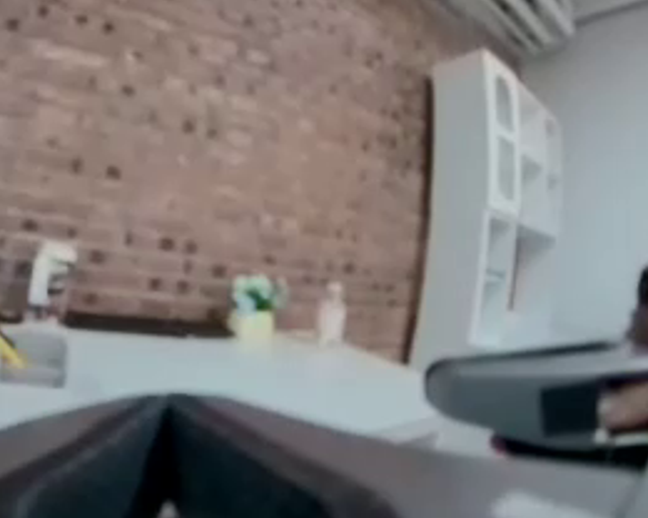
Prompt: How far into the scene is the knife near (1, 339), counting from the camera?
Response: Approximately 312 millimeters.

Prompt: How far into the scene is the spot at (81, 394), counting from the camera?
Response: Approximately 448 millimeters.

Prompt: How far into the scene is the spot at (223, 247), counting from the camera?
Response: Approximately 1071 millimeters.

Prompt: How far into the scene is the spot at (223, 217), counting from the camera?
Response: Approximately 1062 millimeters.

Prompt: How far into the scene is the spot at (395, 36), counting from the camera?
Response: Approximately 1577 millimeters.

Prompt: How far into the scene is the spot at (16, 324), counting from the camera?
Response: Approximately 590 millimeters.

